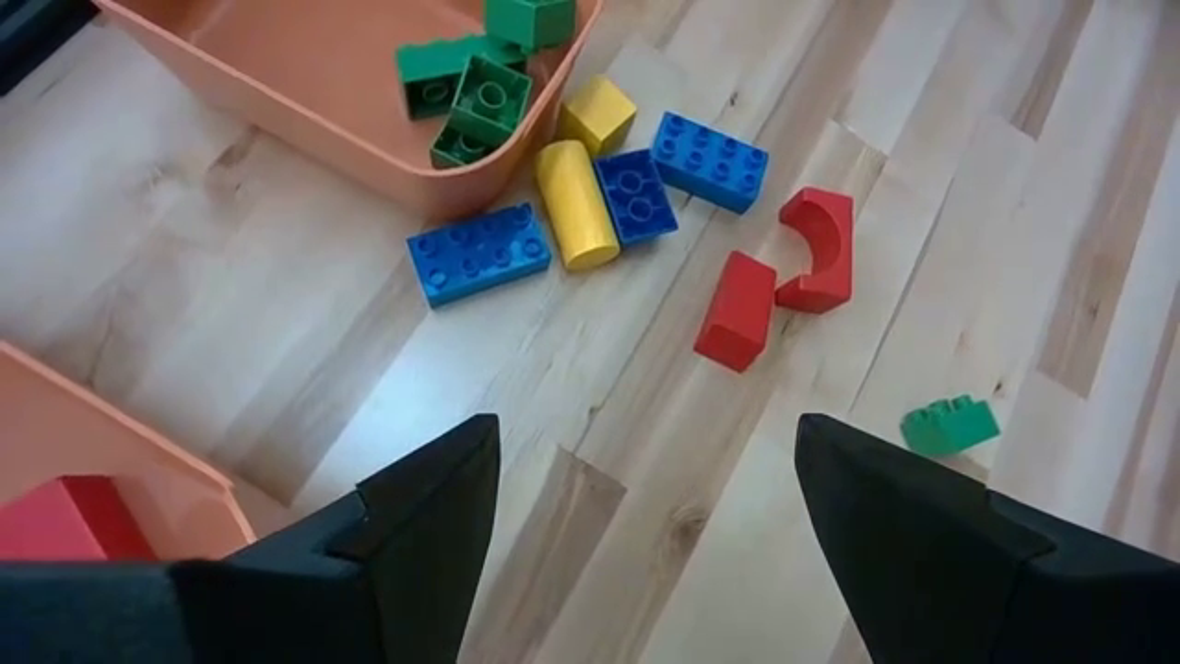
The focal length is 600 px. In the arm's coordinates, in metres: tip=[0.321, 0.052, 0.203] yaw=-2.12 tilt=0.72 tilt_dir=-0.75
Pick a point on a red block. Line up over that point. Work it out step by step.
Red block: pixel (76, 519)
Spot straight below the gripper: (548, 512)
Offset right in the picture ≈ -0.184 m
Offset up in the picture ≈ -0.007 m
Picture right, in the arm's axes = (cos(yaw), sin(yaw)) = (cos(-2.12), sin(-2.12)) = (-0.522, -0.853)
Picture up, in the arm's axes = (-sin(yaw), cos(yaw)) = (0.853, -0.522)
Move = offset right * picture right + offset up * picture up = -0.184 * (-0.522, -0.853) + (-0.007) * (0.853, -0.522) = (0.090, 0.161) m
New position = tip + move = (0.321, 0.052) + (0.090, 0.161) = (0.411, 0.213) m
Length of the move = sqrt(0.090^2 + 0.161^2) = 0.184 m
Already lined up (within 0.02 m)? 0.184 >= 0.02, so no
